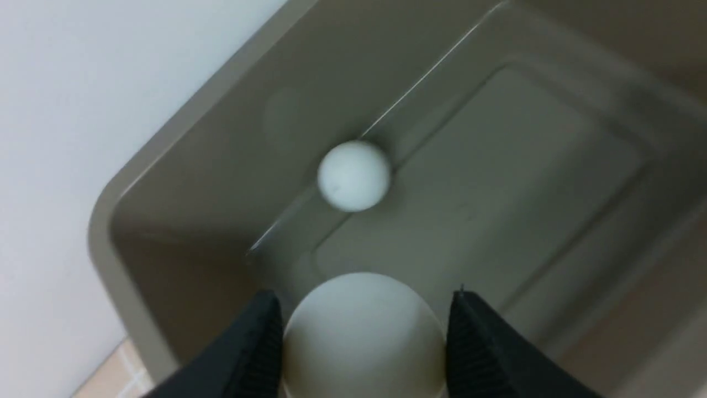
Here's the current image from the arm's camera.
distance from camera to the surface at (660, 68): 260 mm
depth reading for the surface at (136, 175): 249 mm
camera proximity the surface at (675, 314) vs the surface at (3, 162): The surface at (675, 314)
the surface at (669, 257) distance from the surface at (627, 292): 24 mm
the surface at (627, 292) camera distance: 236 mm
